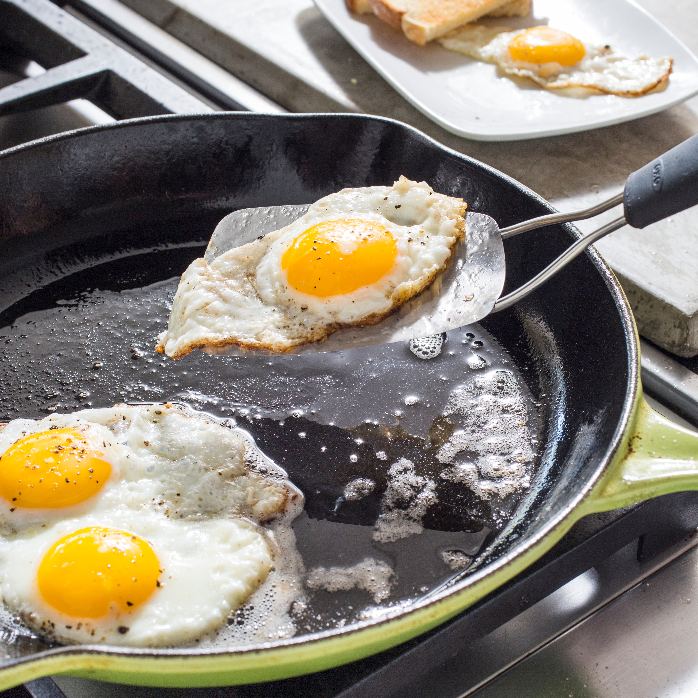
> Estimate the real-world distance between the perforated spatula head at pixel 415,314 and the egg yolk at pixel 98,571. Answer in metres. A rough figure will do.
Estimated: 0.14 m.
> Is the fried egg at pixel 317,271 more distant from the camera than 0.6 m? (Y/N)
N
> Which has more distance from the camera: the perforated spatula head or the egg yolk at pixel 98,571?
The perforated spatula head is the farther one.
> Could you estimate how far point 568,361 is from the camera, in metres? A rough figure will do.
That's 0.38 m.
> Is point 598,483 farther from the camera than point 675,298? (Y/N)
N
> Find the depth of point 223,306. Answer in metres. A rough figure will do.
The camera is 0.37 m from point 223,306.
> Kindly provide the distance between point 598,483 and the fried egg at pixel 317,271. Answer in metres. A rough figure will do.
About 0.13 m apart.
